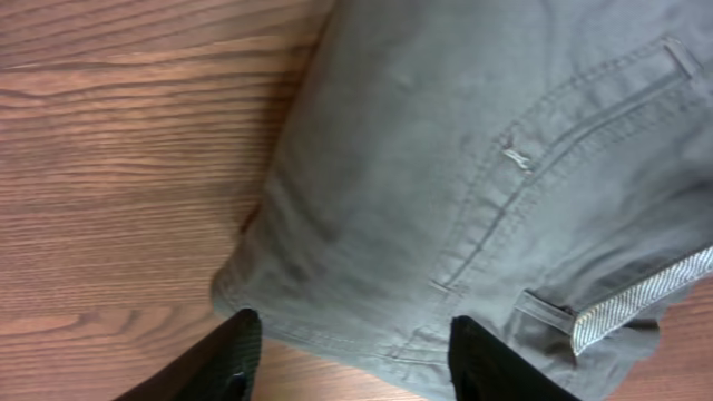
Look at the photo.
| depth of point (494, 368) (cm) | 7 |
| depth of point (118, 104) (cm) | 19 |
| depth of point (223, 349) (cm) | 7 |
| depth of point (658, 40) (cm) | 17 |
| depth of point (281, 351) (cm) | 28 |
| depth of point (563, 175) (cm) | 19 |
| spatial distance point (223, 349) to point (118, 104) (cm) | 17 |
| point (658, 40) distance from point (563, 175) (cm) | 7 |
